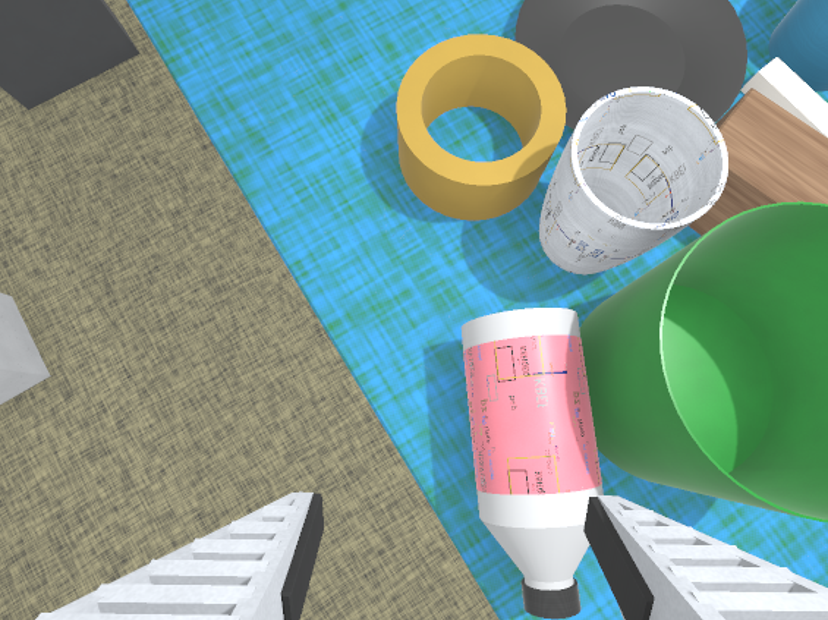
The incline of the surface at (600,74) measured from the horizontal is 0°.
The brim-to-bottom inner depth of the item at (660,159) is 88 millimeters.
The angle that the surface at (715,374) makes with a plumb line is 90°.
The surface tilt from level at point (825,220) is 90°.
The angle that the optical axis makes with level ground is 75°.
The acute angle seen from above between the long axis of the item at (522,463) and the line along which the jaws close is 85°.
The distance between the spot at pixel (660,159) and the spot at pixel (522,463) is 199 millimeters.
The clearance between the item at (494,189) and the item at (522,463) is 84 millimeters.
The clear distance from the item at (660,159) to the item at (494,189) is 8 millimeters.
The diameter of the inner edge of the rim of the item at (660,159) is 73 millimeters.
